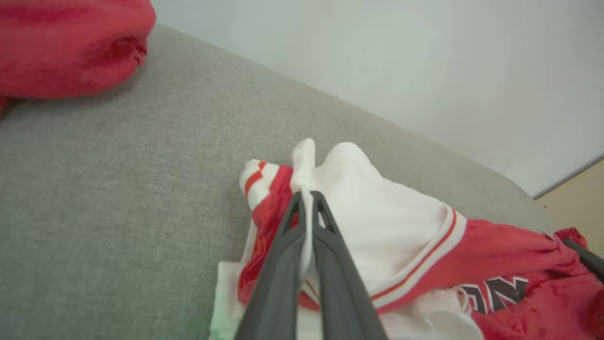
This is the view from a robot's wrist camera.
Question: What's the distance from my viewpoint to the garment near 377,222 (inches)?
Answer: Estimated at 5.0 inches.

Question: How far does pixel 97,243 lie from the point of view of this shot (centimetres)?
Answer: Depth: 9.1 centimetres.

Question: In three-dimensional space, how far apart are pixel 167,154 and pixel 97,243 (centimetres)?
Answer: That's roughly 5.5 centimetres.

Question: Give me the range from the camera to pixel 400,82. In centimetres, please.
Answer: Roughly 64.0 centimetres from the viewpoint.

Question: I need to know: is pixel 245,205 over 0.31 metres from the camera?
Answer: no

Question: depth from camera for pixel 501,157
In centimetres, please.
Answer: Approximately 92.0 centimetres.

